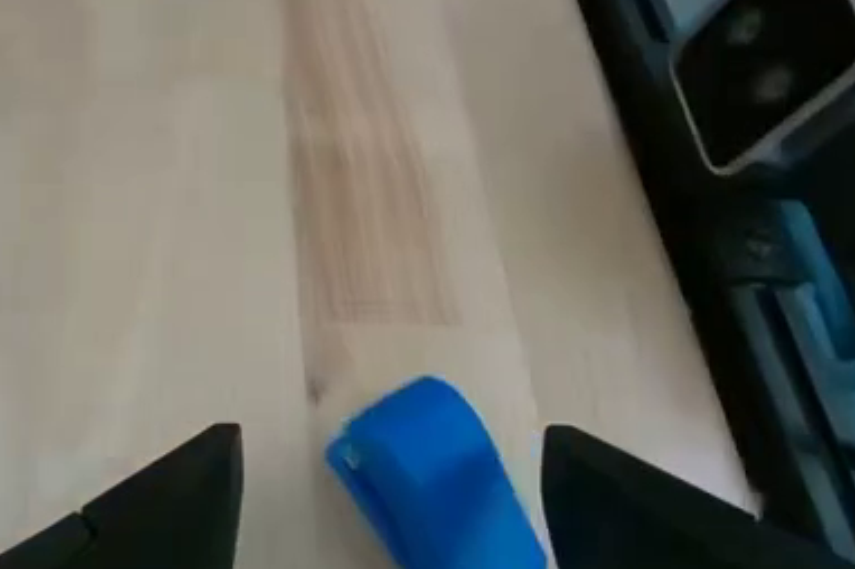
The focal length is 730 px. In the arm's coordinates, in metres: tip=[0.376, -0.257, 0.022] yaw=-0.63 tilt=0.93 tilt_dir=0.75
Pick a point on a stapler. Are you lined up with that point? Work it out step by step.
Stapler: at (435, 507)
Going straight down, the gripper lands at: (344, 509)
Gap right in the picture ≈ 0.011 m
Gap up in the picture ≈ -0.003 m
Picture right, in the arm's axes = (cos(yaw), sin(yaw)) = (cos(-0.63), sin(-0.63)) = (0.808, -0.589)
Picture up, in the arm's axes = (-sin(yaw), cos(yaw)) = (0.589, 0.808)
Move = gap right × picture right + gap up × picture up = 0.011 × (0.808, -0.589) + (-0.003) × (0.589, 0.808) = (0.007, -0.009) m
New position = tip + move = (0.376, -0.257) + (0.007, -0.009) = (0.383, -0.266) m
Length of the move = √(0.007² + (-0.009)²) = 0.011 m
Lined up (within 0.02 m)? 0.011 < 0.02, so yes
